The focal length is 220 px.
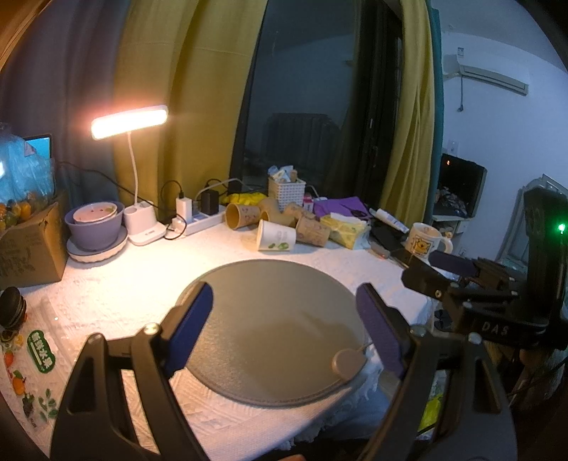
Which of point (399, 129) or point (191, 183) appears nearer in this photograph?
point (191, 183)

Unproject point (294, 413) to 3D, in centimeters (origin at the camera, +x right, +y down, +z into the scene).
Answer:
(1.3, 20.1, 17.9)

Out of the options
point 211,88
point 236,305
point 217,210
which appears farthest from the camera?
point 217,210

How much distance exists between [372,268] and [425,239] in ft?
0.605

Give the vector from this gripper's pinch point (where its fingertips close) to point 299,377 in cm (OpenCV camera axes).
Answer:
(2.2, 14.3, 9.3)

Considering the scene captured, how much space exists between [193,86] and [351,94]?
97.0cm

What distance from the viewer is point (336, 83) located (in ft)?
3.043

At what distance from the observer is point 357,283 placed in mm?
425

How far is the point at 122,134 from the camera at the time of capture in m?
0.369

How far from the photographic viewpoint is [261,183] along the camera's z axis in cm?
83.7

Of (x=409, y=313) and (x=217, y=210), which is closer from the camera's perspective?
(x=409, y=313)

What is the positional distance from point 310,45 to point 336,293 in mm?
1057

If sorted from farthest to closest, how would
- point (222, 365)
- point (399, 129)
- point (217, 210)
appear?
1. point (399, 129)
2. point (217, 210)
3. point (222, 365)

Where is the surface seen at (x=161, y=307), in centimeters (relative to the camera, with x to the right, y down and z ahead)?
(-19.1, 12.0, 29.2)

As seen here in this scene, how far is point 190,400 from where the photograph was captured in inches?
6.82

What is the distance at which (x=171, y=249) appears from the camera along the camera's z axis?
45.2 cm

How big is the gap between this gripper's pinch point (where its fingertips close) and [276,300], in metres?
0.235

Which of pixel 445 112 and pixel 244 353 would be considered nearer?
pixel 244 353

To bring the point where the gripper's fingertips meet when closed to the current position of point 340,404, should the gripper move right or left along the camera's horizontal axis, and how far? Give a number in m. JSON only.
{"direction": "right", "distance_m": 0.071}

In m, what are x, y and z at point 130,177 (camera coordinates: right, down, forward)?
(-0.369, -0.134, 0.427)

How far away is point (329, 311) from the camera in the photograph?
337 mm

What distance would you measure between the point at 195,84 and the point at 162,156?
0.659 feet

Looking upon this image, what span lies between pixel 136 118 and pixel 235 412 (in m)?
0.460

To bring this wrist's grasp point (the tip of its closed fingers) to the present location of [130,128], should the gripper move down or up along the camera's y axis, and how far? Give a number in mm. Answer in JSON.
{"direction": "up", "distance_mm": 220}

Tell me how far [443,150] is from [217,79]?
215.0cm

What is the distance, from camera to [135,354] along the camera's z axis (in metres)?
0.057

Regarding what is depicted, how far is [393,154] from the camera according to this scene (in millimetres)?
1073
